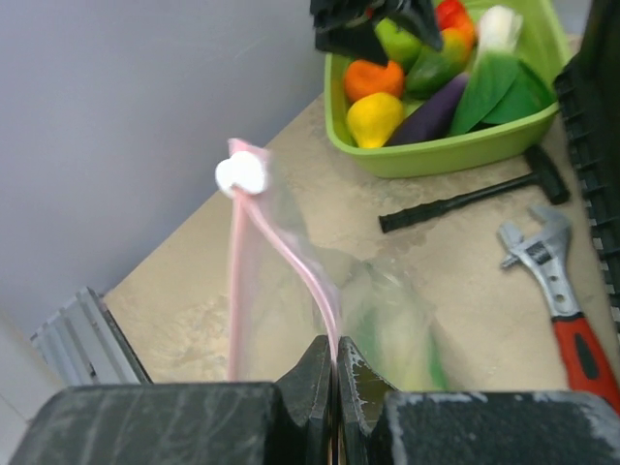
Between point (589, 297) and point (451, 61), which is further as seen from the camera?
point (451, 61)

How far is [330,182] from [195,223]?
0.210 metres

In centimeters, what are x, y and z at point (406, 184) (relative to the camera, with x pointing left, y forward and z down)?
(-12.1, 52.0, -6.0)

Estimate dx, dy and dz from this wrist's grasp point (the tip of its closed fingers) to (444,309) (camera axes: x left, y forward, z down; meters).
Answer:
(-0.130, 0.276, 0.041)

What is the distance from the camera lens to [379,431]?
0.040 m

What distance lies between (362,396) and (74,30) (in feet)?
1.730

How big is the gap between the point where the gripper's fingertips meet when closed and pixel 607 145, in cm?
29.6

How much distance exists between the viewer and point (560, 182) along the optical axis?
42.3 cm

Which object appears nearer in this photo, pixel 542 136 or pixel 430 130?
pixel 542 136

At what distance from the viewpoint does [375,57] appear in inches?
16.38

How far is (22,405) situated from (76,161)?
336 millimetres

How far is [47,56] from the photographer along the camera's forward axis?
0.466 m

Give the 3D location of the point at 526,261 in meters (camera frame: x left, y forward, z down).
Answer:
(-0.215, 0.402, 0.028)

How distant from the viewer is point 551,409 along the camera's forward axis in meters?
0.032

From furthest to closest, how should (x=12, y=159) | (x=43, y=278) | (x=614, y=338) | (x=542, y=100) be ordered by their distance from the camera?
(x=43, y=278) → (x=12, y=159) → (x=542, y=100) → (x=614, y=338)

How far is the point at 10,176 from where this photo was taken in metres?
0.500

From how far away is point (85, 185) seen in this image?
55.5 centimetres

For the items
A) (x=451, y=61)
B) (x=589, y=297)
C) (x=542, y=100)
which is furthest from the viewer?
(x=451, y=61)

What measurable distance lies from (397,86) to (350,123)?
0.284 ft

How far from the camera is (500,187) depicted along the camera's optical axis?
456mm

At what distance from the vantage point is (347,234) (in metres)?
0.514

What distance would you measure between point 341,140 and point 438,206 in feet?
0.466

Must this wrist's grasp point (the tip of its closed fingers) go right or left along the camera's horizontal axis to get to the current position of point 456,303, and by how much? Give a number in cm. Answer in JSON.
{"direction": "right", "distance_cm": 14.2}

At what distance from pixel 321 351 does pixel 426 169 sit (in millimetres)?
407

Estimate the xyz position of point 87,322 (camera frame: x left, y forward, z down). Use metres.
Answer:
(0.303, 0.593, 0.123)

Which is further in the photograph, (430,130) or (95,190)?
(95,190)

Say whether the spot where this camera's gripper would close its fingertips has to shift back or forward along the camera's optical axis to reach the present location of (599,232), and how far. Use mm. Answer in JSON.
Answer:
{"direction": "forward", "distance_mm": 151}
